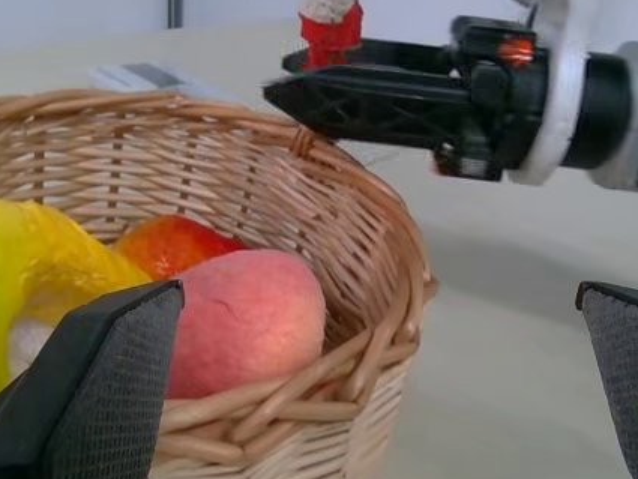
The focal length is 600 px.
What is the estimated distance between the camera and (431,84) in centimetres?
21.9

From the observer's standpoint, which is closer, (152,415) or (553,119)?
(152,415)

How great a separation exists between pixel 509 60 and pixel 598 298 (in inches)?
5.69

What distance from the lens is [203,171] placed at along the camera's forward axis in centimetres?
29.4

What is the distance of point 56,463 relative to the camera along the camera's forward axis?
60 mm

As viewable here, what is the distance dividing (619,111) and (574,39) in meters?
0.034

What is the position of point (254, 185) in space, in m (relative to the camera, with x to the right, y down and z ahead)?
(-0.031, -0.026, 0.292)

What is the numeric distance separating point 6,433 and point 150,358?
3.0 centimetres

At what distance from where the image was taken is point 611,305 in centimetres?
9.3

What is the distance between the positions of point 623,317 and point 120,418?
7.4cm

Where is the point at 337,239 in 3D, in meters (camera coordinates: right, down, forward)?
(0.008, 0.000, 0.273)

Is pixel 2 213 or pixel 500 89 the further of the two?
pixel 500 89

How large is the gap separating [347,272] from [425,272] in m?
0.077

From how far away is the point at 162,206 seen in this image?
300 mm

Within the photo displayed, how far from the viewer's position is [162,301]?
0.095m

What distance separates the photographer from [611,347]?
0.093 m

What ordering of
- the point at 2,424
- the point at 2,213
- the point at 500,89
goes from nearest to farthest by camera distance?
the point at 2,424 < the point at 2,213 < the point at 500,89

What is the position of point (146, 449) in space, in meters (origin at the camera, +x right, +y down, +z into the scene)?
(-0.025, 0.030, 0.085)

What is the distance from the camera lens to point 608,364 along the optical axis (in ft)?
0.310

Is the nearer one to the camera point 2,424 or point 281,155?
point 2,424

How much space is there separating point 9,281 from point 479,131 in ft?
0.543

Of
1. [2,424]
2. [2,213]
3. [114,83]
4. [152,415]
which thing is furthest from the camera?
[114,83]

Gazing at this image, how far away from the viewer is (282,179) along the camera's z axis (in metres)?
0.282
